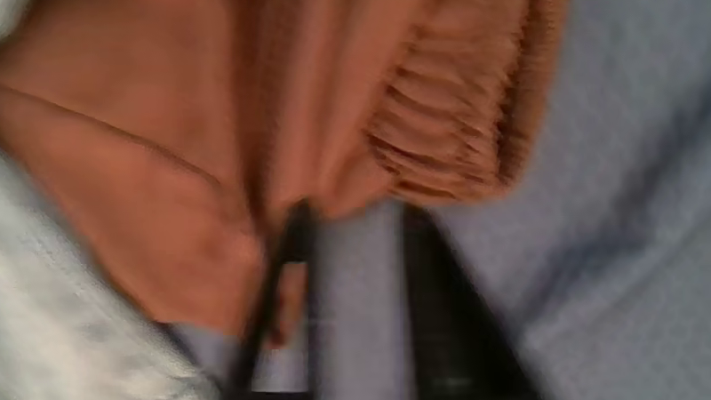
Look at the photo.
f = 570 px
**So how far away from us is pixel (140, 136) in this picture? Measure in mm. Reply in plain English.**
Pixel (140, 136) sits 190 mm from the camera.

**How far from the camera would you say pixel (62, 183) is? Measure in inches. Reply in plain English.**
In this image, the depth of pixel (62, 183) is roughly 8.3 in.

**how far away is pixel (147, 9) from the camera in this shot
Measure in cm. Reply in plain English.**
The z-distance from the camera to pixel (147, 9) is 17.2 cm.

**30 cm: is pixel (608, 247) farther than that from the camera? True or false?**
false

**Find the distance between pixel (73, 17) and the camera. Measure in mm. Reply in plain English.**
In this image, the depth of pixel (73, 17) is roughly 179 mm.

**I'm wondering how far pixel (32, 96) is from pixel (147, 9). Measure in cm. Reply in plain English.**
The vector from pixel (147, 9) to pixel (32, 96) has a length of 5.8 cm.

